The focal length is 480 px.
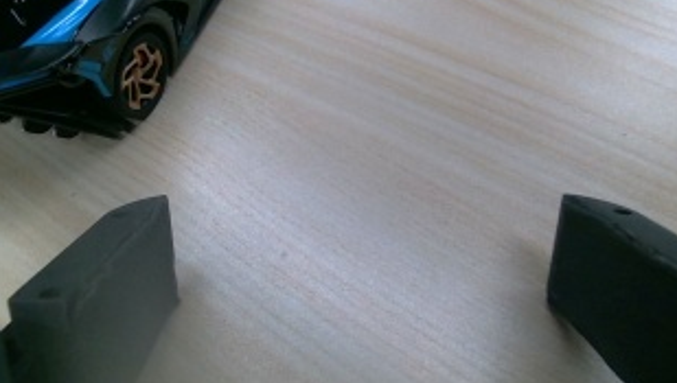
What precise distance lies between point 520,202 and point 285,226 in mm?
57

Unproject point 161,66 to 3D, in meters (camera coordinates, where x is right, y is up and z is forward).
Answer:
(-0.048, 0.034, 0.126)

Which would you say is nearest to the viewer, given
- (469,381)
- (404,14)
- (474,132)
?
(469,381)

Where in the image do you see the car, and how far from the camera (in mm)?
[42, 7], 107 mm

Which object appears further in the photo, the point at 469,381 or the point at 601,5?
the point at 601,5

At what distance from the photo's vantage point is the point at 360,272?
109 mm

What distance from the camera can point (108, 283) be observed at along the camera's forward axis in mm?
66

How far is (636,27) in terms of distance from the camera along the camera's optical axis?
145mm

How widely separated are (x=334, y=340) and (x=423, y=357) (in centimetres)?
1.9

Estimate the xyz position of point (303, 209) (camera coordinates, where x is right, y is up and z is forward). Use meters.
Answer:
(-0.009, -0.004, 0.115)

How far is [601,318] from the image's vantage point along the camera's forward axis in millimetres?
80

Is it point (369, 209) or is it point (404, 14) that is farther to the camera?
point (404, 14)

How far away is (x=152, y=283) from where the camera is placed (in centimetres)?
8.0

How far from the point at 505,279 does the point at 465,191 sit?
0.023m

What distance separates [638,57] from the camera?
139mm

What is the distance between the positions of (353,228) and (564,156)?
0.057 meters

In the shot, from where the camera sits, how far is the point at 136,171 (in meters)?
0.118

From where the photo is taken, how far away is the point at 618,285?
7.6 cm
